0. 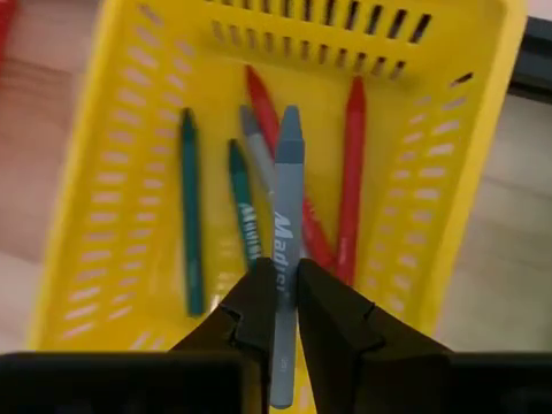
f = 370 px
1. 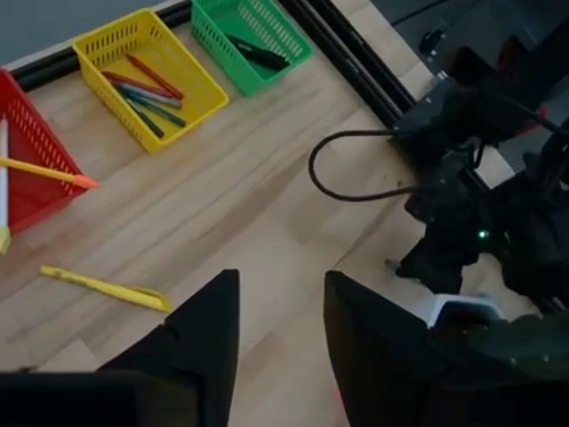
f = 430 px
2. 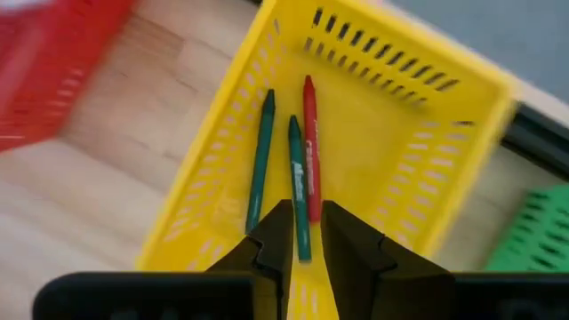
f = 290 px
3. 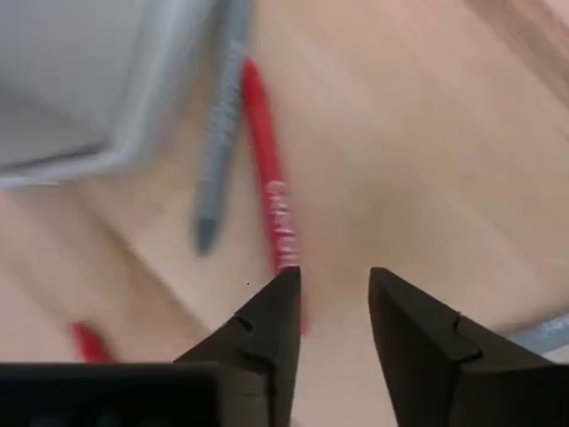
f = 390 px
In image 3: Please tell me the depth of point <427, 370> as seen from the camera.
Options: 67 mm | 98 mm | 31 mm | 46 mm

67 mm

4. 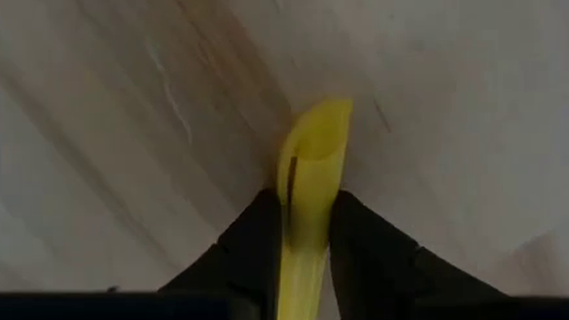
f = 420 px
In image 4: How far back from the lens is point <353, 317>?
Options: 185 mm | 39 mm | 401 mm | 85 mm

85 mm

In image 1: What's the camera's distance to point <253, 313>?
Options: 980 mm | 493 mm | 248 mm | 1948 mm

493 mm

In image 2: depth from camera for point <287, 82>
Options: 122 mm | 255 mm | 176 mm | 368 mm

176 mm

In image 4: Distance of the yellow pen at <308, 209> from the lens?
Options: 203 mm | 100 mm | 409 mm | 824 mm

100 mm

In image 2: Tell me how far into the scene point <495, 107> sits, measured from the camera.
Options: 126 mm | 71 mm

126 mm

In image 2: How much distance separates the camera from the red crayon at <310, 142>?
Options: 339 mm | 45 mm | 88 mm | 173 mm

173 mm

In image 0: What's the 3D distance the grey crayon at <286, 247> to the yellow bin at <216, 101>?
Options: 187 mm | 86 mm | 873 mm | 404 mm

86 mm

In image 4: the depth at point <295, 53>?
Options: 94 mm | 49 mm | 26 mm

94 mm

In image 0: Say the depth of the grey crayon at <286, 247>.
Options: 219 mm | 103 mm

103 mm

